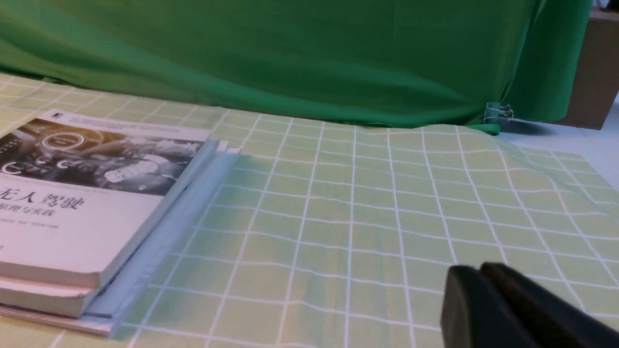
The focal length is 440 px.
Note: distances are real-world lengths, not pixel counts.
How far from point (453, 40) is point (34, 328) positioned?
527 mm

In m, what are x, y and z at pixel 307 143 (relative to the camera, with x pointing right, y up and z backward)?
(-0.013, 0.047, -0.536)

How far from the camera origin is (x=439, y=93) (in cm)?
59.4

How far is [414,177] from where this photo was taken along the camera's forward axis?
19.17 inches

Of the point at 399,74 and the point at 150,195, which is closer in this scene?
the point at 150,195

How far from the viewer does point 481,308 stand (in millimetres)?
90

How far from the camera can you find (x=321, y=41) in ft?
1.899

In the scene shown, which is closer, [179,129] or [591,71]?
[179,129]

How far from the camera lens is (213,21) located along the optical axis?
1.910ft

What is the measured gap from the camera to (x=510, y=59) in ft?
1.841

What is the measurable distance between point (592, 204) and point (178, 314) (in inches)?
16.34

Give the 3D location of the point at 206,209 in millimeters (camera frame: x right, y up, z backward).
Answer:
(-104, -25, -406)

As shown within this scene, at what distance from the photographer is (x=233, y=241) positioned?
0.369 m

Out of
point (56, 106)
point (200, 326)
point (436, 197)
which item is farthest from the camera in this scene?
point (56, 106)

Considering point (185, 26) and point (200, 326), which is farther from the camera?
point (185, 26)

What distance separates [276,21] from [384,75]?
159mm

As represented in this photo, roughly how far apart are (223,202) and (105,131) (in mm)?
146

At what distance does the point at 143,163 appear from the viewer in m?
0.400

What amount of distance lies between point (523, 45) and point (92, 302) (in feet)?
1.835

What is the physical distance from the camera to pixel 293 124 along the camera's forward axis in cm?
57.9

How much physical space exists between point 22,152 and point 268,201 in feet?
0.737

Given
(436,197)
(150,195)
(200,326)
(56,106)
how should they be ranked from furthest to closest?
(56,106)
(436,197)
(150,195)
(200,326)

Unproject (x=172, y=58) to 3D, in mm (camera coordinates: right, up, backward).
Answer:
(-204, 173, -616)
